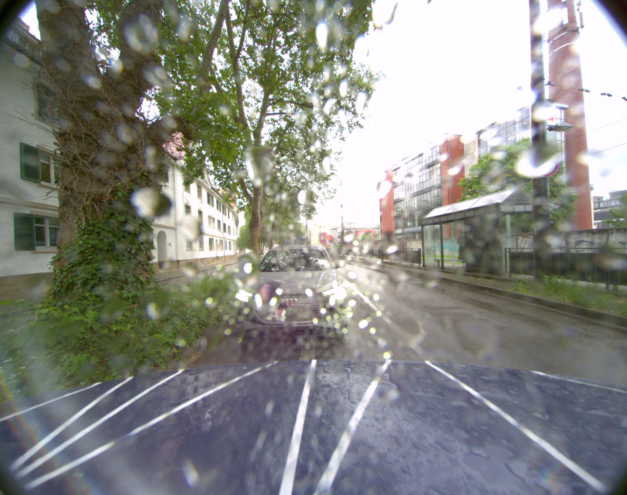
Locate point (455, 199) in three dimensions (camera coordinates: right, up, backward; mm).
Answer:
(21343, 7677, -33313)

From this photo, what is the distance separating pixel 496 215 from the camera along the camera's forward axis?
25.2 ft

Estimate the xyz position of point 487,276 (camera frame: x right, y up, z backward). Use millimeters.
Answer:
(6349, -988, -8076)

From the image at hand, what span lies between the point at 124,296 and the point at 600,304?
8956 millimetres

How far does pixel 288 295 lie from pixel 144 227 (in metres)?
2.58

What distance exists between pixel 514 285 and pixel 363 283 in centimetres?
502

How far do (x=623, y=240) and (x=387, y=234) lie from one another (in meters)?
38.3

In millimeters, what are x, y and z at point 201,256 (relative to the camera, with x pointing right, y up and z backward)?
(-12920, -788, -25099)

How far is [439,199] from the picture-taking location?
37.4 meters

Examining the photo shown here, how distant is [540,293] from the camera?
224 inches

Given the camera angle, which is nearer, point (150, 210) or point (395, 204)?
point (150, 210)

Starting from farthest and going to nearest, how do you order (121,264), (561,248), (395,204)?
1. (395,204)
2. (561,248)
3. (121,264)

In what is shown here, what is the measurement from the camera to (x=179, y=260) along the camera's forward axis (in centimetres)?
2017

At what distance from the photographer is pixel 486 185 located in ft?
80.4

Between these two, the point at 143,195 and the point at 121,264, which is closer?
the point at 121,264

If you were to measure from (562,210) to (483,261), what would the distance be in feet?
76.6

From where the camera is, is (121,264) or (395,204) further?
(395,204)

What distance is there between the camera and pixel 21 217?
353 inches

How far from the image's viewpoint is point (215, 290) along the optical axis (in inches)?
270

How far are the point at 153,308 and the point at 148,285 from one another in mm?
361

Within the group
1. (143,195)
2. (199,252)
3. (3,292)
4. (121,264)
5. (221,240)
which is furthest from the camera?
(221,240)

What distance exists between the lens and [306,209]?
1965 centimetres

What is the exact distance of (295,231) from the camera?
7902 cm
